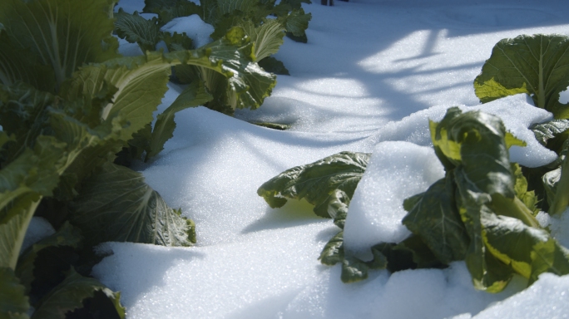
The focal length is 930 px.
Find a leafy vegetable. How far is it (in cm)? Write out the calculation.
Pixel: (126, 211)
Edge pixels: (79, 194), (194, 235)
Size in the image = sqrt((194 - 79)^2 + (235 - 194)^2) = 122 px
Actual size: about 18.0 cm
Depth = focal length * actual size / size in the image = 930 * 18.0 / 122 = 137.2 cm
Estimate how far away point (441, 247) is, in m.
1.157
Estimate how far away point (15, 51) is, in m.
1.316
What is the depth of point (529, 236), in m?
1.108
